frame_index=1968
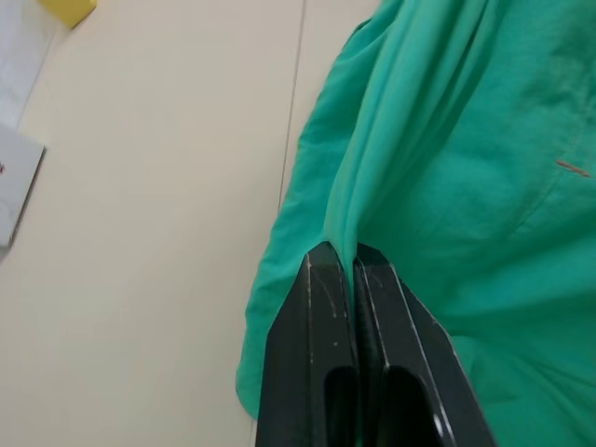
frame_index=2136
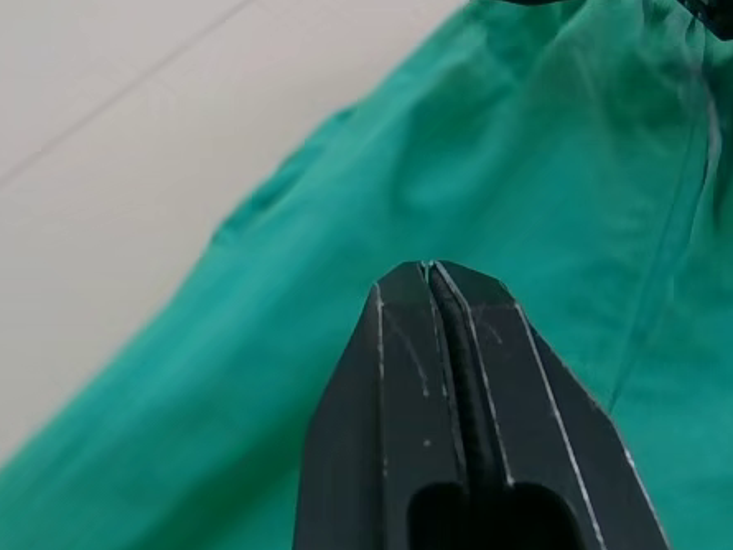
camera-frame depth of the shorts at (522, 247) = 16 cm
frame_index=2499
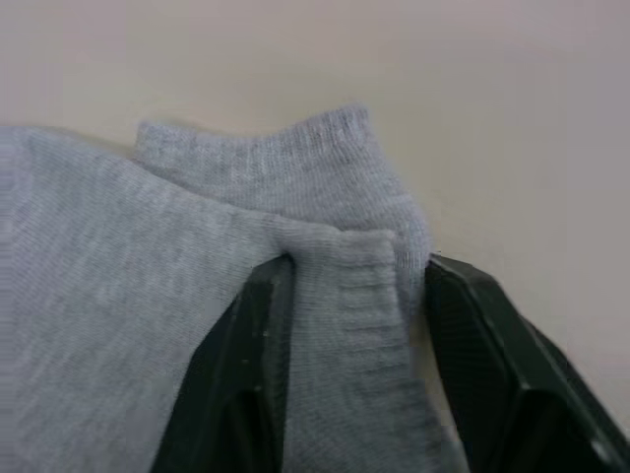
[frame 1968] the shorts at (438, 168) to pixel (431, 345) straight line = 6 cm
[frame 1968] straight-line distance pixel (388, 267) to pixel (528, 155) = 6 cm
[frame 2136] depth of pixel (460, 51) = 20 cm
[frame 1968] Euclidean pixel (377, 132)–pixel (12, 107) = 56 cm
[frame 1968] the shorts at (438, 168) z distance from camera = 10 cm
